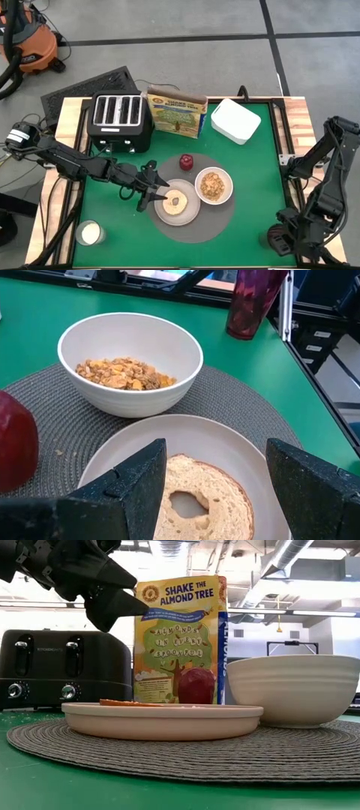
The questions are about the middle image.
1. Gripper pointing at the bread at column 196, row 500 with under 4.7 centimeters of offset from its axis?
no
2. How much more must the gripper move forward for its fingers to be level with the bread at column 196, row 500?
80 millimeters
